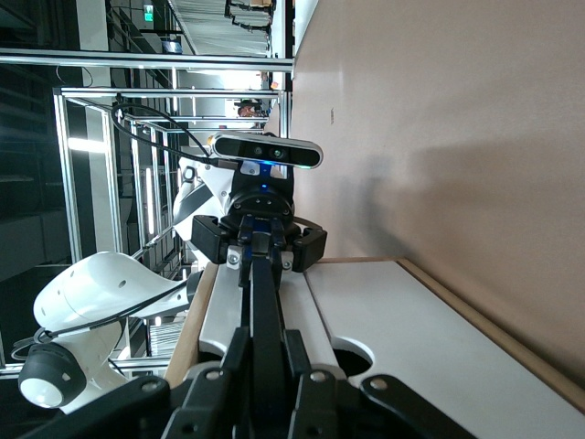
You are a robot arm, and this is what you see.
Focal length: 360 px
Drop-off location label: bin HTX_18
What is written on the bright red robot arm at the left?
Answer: The arm at the left is white, not red.
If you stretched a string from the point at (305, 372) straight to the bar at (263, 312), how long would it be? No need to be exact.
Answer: 2 in.
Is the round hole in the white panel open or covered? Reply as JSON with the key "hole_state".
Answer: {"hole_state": "open"}
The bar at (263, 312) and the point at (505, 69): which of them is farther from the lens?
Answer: The point at (505, 69).
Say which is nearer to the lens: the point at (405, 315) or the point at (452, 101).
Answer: The point at (405, 315).
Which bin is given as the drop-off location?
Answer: Bin HTX_18
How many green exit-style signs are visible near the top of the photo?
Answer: There is one green sign near the top.
